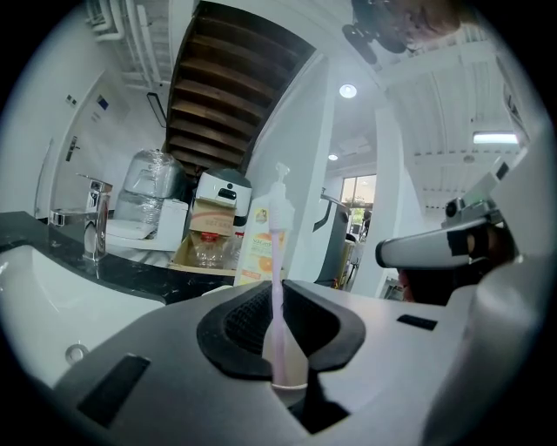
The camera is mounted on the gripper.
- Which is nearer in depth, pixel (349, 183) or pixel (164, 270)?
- pixel (164, 270)
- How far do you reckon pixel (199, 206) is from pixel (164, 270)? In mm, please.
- 698 millimeters
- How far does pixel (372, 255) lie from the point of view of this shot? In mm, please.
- 1044 millimeters
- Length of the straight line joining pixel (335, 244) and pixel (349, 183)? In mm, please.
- 6426 millimeters
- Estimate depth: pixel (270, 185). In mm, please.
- 1215 millimeters
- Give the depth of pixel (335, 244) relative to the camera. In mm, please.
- 1202 millimeters
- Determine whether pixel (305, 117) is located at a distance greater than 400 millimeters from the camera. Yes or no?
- yes
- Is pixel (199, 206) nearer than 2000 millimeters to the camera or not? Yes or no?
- yes
